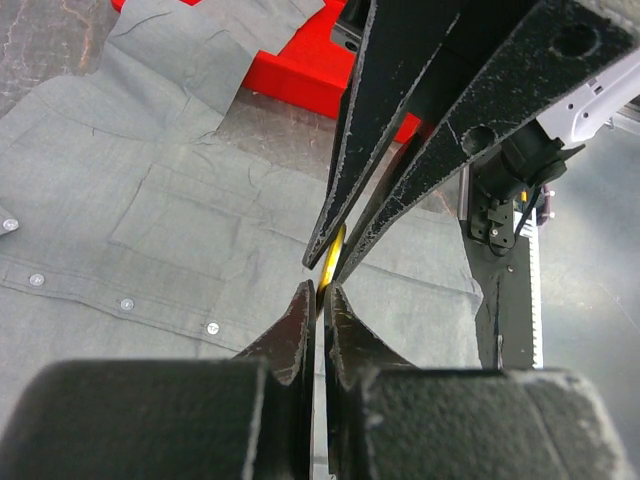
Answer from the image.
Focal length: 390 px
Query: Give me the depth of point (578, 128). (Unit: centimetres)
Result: Roughly 43.1 cm.
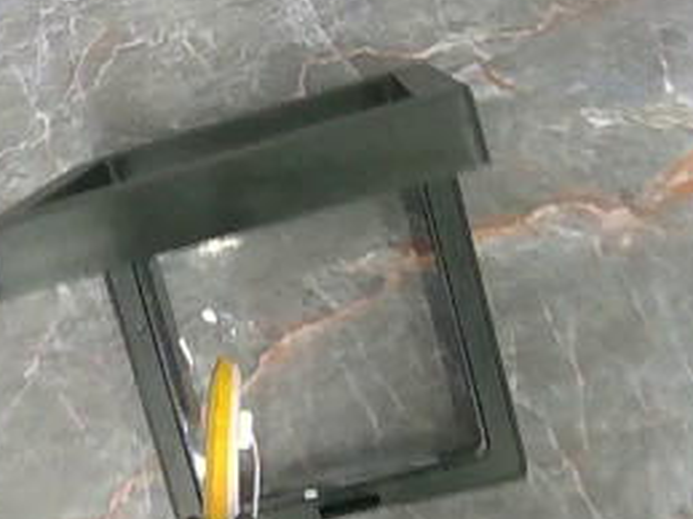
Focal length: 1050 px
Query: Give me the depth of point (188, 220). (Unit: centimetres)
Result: Roughly 14.1 cm.
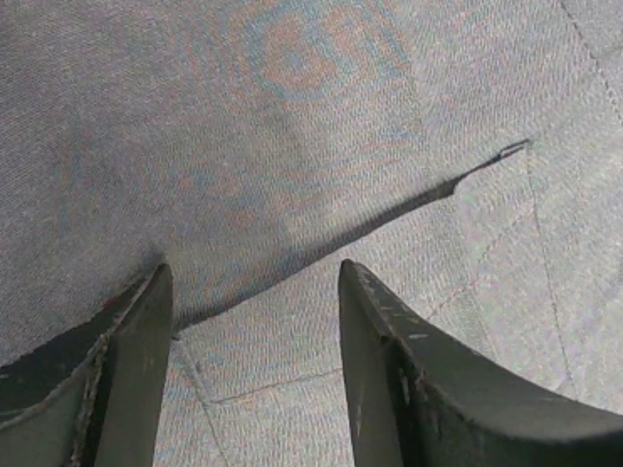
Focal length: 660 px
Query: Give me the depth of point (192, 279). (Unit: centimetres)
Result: Roughly 15.4 cm.
